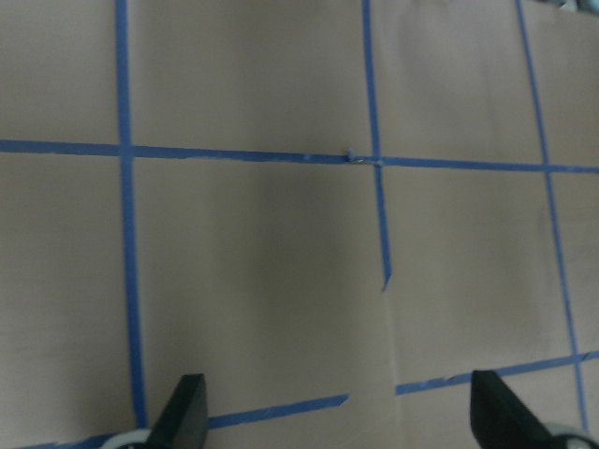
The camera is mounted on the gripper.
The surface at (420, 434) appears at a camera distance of 43 centimetres.
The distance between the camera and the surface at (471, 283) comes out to 45 centimetres.
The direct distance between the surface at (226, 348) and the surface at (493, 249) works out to 29 centimetres.
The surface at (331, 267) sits 42 centimetres from the camera.
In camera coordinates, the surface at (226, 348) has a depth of 40 centimetres.
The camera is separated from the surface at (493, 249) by 46 centimetres.
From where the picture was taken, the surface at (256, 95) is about 42 centimetres away.
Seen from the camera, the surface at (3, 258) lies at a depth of 37 centimetres.
